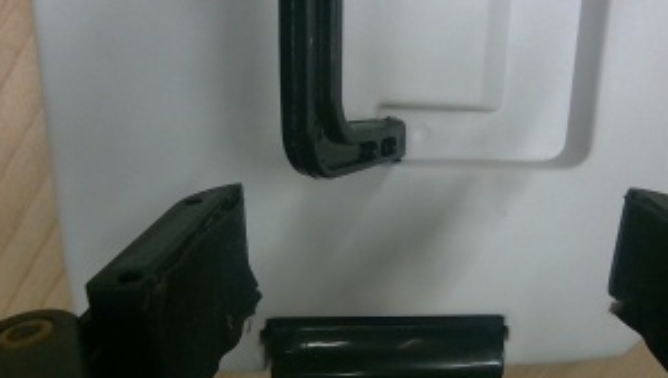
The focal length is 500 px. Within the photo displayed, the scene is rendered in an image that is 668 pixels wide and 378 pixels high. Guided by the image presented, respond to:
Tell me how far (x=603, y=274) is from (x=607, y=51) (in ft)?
0.207

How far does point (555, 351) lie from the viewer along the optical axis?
0.141m

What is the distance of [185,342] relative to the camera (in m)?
0.075

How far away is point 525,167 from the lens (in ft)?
0.437

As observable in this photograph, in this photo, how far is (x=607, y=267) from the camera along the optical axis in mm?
136

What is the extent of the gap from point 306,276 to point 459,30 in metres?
0.078

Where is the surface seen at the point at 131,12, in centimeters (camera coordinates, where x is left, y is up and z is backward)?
(4.8, 4.2, -12.4)

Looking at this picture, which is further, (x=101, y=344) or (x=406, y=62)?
(x=406, y=62)

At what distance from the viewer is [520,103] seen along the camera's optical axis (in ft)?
0.433

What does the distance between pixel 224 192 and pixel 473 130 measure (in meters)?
0.071

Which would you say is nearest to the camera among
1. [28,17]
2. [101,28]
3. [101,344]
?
[101,344]

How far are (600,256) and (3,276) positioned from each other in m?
0.182

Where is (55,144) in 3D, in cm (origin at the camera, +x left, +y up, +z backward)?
(6.9, 1.1, -13.1)

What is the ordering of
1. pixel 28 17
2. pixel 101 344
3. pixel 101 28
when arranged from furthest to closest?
1. pixel 28 17
2. pixel 101 28
3. pixel 101 344

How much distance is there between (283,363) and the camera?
138 millimetres

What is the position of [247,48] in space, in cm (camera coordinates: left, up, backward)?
(2.1, 3.5, -12.6)

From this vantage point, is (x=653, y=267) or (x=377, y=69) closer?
(x=653, y=267)

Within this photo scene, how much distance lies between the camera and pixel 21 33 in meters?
0.150

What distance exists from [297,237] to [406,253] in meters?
0.030

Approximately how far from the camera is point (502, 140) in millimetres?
134

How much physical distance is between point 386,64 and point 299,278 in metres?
0.062

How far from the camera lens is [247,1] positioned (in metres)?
0.124

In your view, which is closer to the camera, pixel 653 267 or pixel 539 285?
pixel 653 267
